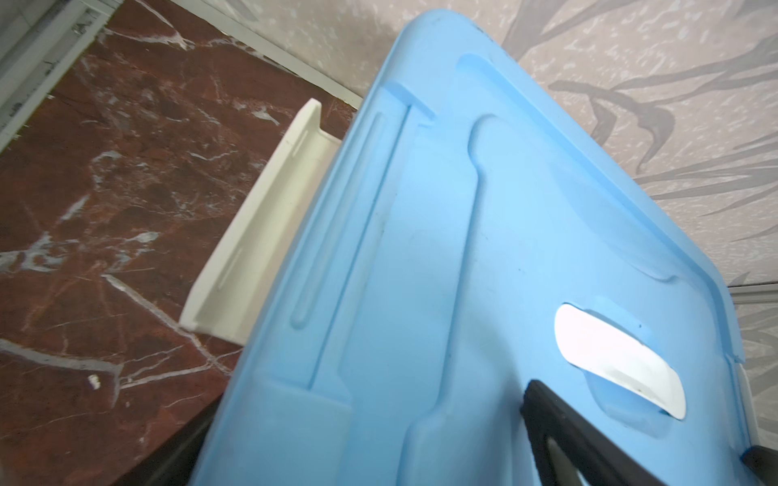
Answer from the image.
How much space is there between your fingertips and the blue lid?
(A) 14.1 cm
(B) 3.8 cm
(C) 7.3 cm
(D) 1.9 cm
C

